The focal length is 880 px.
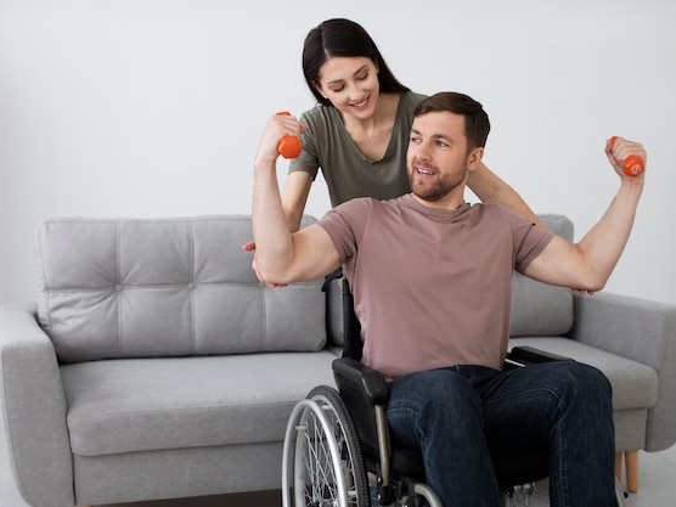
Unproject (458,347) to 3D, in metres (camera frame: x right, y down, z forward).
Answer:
(0.27, 0.21, 1.94)

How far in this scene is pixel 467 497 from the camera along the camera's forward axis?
1629 mm

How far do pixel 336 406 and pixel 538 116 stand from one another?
2795 mm

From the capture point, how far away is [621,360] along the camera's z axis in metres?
2.92

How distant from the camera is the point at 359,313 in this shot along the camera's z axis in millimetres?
2027

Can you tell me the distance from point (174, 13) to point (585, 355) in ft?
7.00

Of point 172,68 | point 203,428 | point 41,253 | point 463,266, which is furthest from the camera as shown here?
point 172,68

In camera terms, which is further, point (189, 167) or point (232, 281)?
point (189, 167)

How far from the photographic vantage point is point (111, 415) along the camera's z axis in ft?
7.69

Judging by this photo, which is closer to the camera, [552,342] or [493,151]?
[552,342]

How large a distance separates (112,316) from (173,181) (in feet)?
3.37

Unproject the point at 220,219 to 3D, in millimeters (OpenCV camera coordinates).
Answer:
(-406, -118, 3059)

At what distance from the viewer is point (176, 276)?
9.70ft

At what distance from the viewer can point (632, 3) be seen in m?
4.47

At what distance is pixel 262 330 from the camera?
9.80ft

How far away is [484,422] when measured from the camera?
1.82 meters

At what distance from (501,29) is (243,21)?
49.1 inches

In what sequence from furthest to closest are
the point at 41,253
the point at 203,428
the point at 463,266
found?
the point at 41,253
the point at 203,428
the point at 463,266

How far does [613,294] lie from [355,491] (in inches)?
69.7

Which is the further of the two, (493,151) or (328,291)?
(493,151)

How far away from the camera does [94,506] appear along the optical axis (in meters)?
2.73

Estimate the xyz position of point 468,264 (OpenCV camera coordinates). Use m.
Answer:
(0.30, 0.02, 2.00)

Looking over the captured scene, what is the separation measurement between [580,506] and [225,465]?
1104 millimetres
